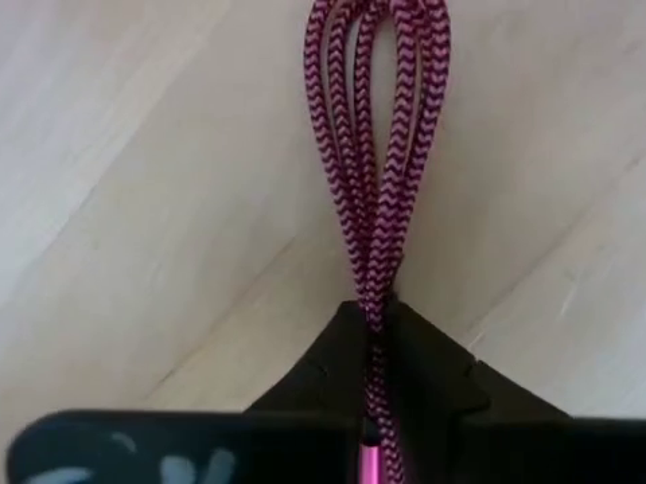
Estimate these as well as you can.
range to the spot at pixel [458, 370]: 2.7 inches
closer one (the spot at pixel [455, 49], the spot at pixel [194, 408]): The spot at pixel [455, 49]
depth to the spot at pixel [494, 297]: 3.8 inches
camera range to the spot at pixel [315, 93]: 3.6 inches
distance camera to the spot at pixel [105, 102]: 3.8 inches
